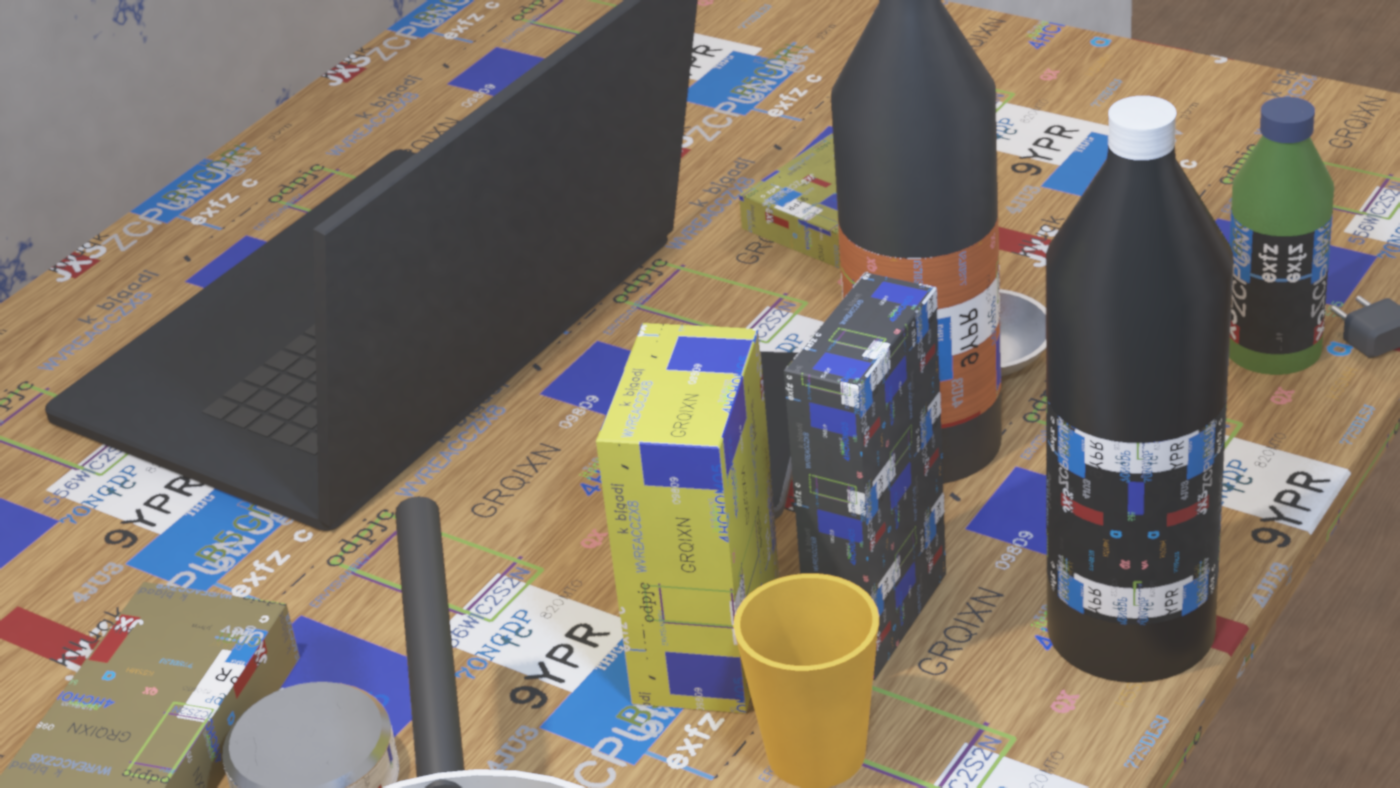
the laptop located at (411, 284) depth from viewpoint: 139 centimeters
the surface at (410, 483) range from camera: 147 centimeters
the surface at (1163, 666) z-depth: 128 centimeters
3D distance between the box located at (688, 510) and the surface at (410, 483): 31 centimeters
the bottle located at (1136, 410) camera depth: 118 centimeters
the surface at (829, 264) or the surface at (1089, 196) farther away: The surface at (829, 264)
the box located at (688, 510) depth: 121 centimeters
